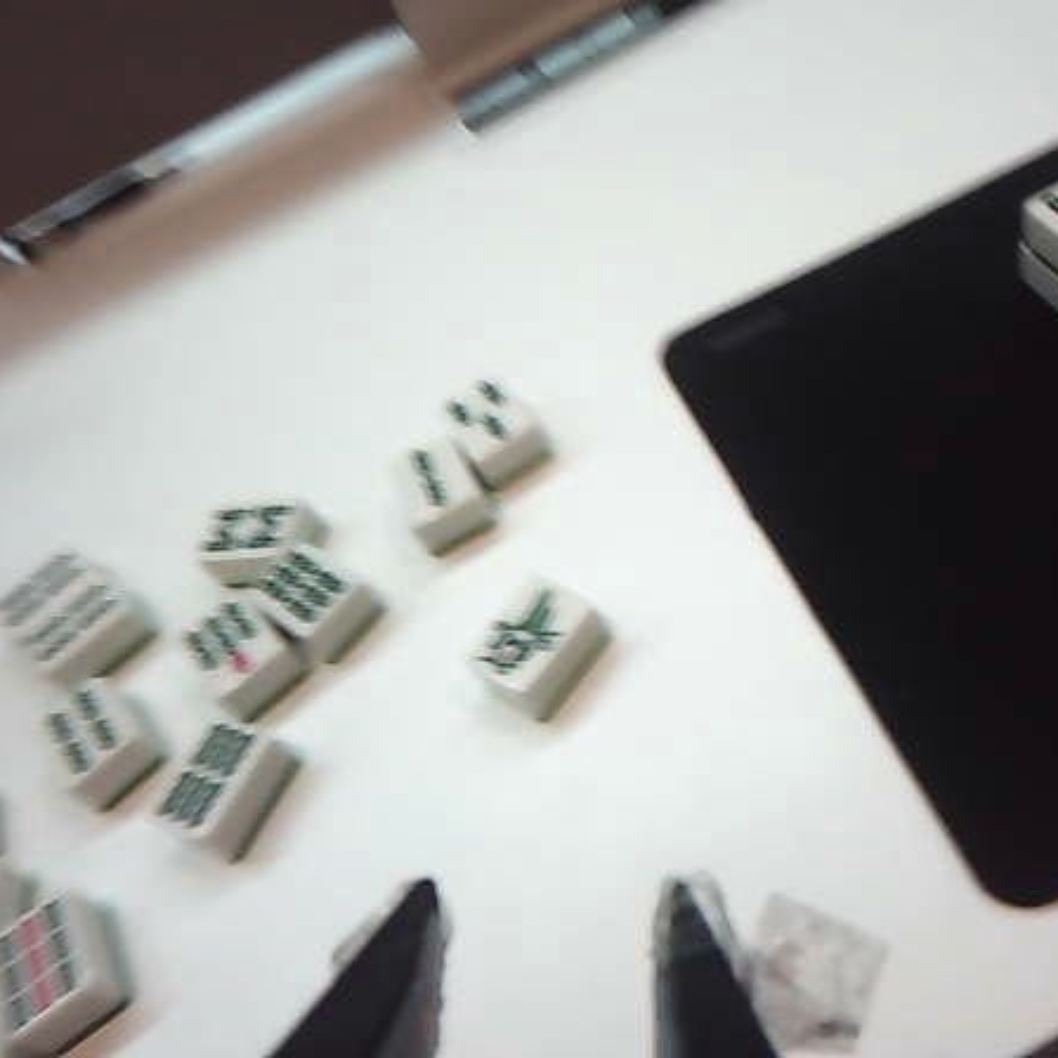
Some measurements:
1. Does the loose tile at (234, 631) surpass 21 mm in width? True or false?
true
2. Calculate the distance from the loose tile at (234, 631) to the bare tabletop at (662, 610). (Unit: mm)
173 mm
